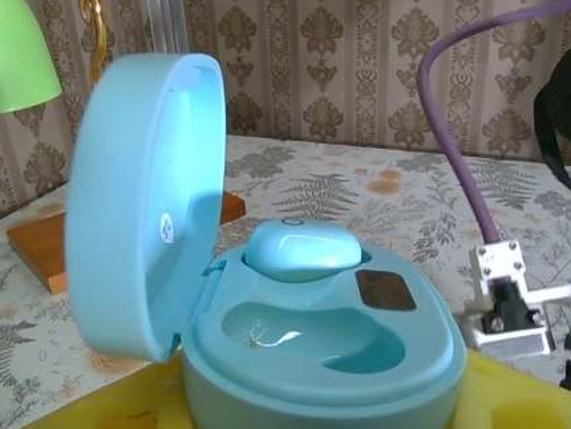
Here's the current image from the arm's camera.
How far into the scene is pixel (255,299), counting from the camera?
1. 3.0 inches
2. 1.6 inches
1. 3.0 inches
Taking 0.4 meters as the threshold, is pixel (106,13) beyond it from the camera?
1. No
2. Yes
2. Yes
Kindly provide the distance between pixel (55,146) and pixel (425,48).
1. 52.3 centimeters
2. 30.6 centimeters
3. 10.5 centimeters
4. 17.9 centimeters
1. 52.3 centimeters
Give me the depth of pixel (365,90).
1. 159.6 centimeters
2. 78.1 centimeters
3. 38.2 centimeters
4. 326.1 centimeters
2. 78.1 centimeters
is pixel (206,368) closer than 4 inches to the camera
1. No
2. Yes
2. Yes
